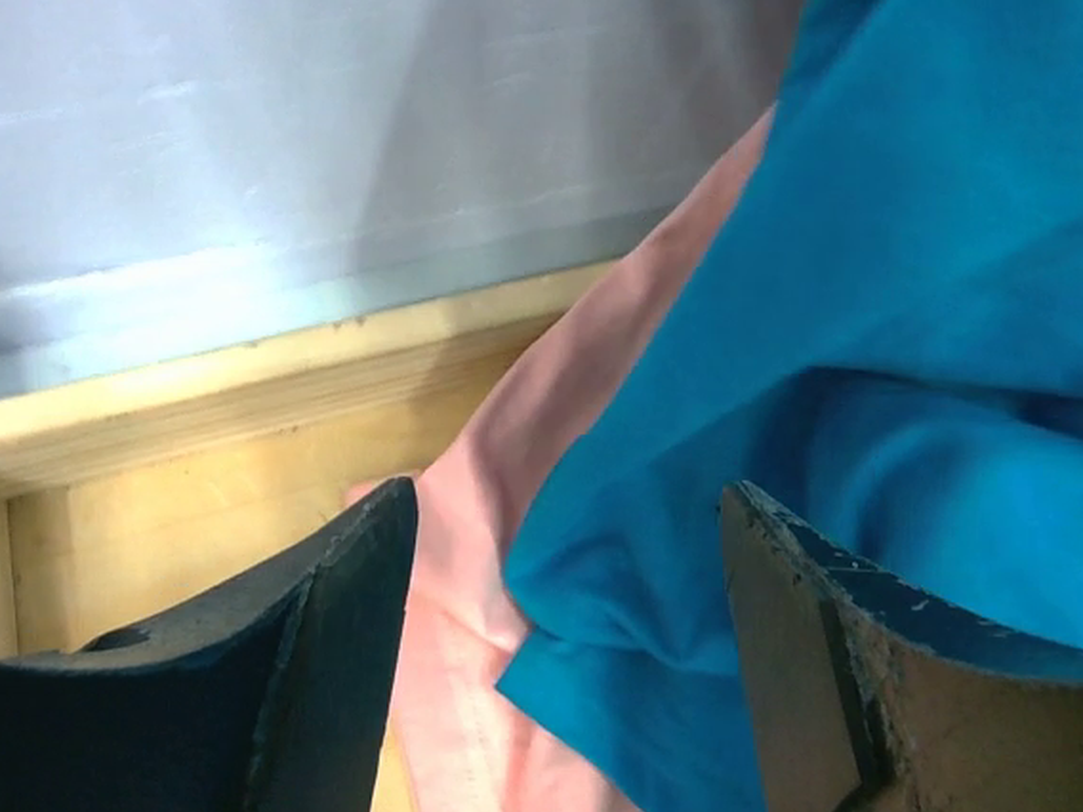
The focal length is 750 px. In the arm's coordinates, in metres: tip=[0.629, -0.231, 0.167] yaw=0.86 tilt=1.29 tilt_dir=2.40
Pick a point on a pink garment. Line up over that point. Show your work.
Pink garment: at (502, 790)
Going straight down, the gripper lands at: (540, 591)
Gap right in the picture ≈ -0.010 m
Gap up in the picture ≈ -0.057 m
Picture right, in the arm's axes = (cos(yaw), sin(yaw)) = (cos(0.86), sin(0.86)) = (0.652, 0.758)
Picture up, in the arm's axes = (-sin(yaw), cos(yaw)) = (-0.758, 0.652)
Move = gap right × picture right + gap up × picture up = -0.010 × (0.652, 0.758) + (-0.057) × (-0.758, 0.652) = (0.037, -0.045) m
Goal = tip + move = (0.629, -0.231) + (0.037, -0.045) = (0.666, -0.276) m
Distance to move = √(0.037² + (-0.045)²) = 0.058 m
Lined up already (within 0.02 m)? 0.058 ≥ 0.02, so no
